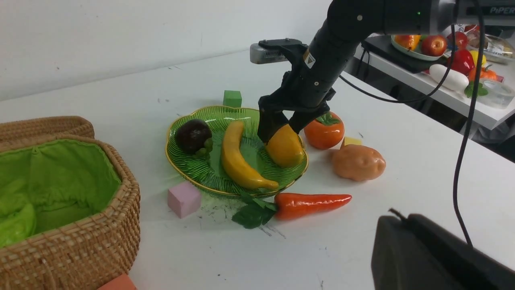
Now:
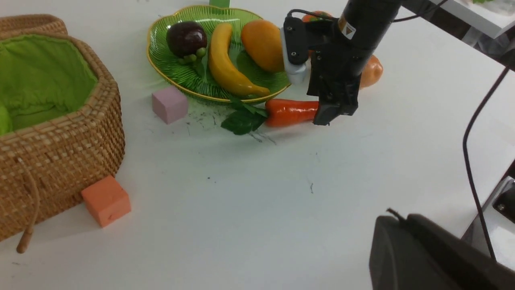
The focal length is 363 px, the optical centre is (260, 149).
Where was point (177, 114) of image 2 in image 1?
[190, 208]
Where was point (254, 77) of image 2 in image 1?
[264, 171]
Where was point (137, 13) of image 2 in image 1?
[158, 112]
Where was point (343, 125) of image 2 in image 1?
[350, 218]
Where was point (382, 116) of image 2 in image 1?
[388, 209]
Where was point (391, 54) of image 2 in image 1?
[393, 147]
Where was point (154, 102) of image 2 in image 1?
[170, 197]
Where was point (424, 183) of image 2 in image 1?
hidden
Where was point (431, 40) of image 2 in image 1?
[431, 134]
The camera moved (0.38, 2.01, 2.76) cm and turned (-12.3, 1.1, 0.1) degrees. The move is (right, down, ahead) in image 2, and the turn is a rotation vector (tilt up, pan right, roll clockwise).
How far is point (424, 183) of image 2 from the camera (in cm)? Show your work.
Same point in image 1: hidden, so can't triangulate
Depth by eye: about 51.7 cm
